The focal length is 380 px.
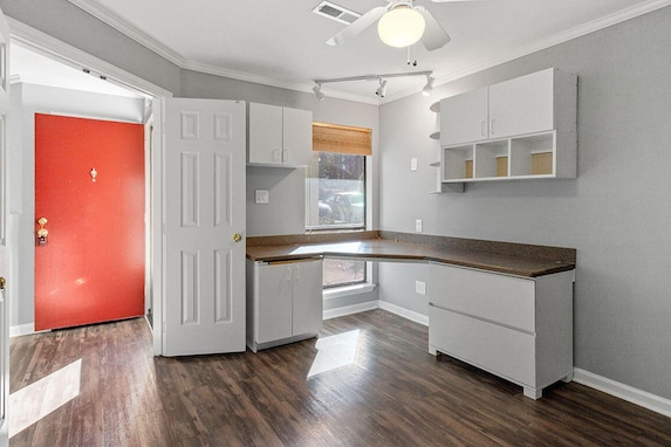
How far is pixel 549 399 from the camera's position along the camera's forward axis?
2.50m

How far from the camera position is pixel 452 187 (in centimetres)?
355

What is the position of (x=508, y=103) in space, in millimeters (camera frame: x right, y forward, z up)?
(1268, 2784, 879)

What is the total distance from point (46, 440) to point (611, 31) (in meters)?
4.19

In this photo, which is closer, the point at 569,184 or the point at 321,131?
the point at 569,184

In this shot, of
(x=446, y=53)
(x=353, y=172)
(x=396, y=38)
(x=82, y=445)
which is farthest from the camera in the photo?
(x=353, y=172)

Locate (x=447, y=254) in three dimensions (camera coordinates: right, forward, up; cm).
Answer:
(95, 323, -26)

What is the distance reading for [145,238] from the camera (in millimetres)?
4158

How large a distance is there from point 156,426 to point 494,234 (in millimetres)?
2854

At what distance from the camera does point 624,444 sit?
80.4 inches

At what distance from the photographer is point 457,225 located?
365cm

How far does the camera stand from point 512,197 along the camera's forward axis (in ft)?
10.3

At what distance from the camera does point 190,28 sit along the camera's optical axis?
2.70 metres

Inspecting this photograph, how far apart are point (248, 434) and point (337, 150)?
3005 mm

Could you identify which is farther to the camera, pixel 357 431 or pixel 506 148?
pixel 506 148

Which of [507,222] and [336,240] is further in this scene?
[336,240]

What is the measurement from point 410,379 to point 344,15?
2.55m

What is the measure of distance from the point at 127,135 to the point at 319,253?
2487mm

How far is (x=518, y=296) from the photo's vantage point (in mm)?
2528

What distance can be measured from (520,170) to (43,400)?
11.9 feet

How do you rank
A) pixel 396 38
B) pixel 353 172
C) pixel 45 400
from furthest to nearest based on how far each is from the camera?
pixel 353 172, pixel 45 400, pixel 396 38

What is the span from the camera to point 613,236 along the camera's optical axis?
254cm

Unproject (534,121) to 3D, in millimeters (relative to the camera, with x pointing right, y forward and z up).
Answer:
(1376, 2632, 709)
